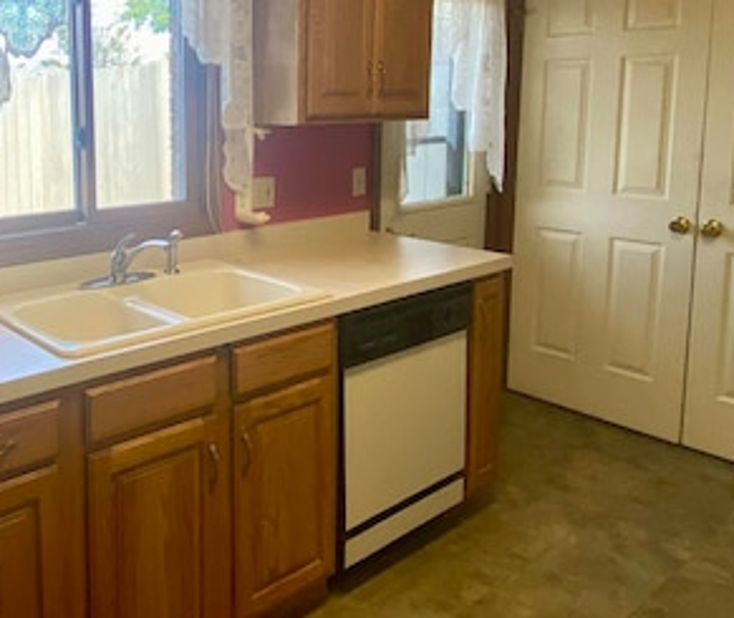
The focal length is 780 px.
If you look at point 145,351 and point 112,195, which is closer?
point 145,351

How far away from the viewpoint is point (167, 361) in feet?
5.74

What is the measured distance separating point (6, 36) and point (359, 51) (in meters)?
1.07

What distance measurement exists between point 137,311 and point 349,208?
115cm

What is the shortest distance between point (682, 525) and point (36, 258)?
228 centimetres

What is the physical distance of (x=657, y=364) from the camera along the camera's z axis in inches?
134

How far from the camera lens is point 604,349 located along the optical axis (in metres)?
3.54

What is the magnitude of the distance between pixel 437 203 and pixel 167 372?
6.30ft

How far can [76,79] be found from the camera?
206 centimetres

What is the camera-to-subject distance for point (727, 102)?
300cm

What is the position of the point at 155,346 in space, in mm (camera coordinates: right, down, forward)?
(-472, 78, 1704)

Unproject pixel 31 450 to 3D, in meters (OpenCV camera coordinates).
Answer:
(-0.67, 0.28, 1.55)

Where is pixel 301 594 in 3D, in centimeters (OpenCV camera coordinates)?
(-20, 77, 228)

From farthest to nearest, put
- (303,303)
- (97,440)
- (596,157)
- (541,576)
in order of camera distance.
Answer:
(596,157), (541,576), (303,303), (97,440)

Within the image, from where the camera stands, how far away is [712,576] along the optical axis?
8.63 ft

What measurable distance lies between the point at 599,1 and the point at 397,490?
2.15 metres

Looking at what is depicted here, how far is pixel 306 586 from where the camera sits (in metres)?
2.25

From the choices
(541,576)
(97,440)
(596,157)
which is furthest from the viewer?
(596,157)

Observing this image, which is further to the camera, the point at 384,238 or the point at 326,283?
the point at 384,238

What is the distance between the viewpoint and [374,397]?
230 cm

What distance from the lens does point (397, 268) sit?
2482mm

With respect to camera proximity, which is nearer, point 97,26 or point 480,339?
point 97,26

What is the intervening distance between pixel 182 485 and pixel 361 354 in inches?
24.6
